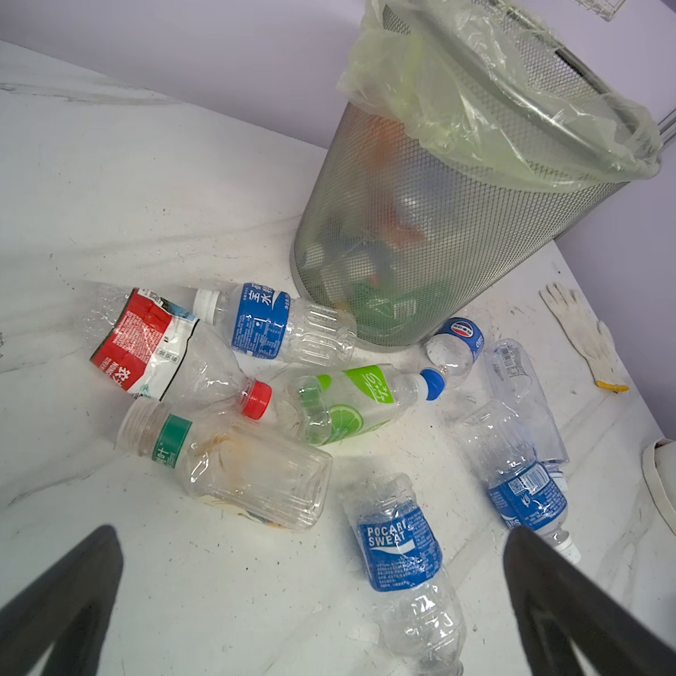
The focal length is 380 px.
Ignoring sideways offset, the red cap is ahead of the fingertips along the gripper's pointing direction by 0.218 m.
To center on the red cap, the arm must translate left.
